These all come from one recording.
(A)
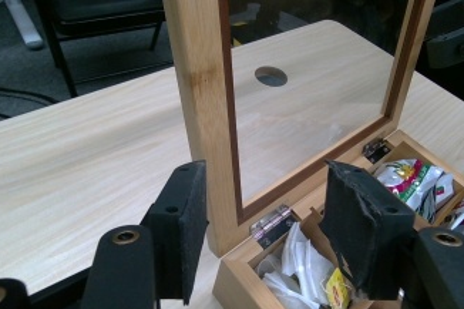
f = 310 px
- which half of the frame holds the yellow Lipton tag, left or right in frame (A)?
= right
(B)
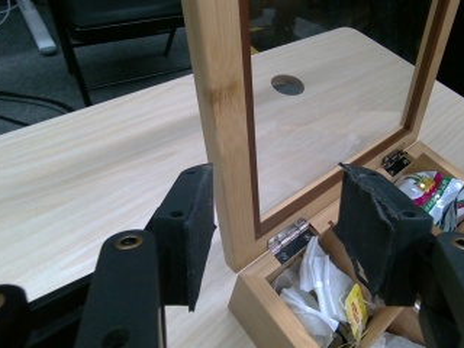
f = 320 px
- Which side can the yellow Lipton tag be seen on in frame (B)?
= right
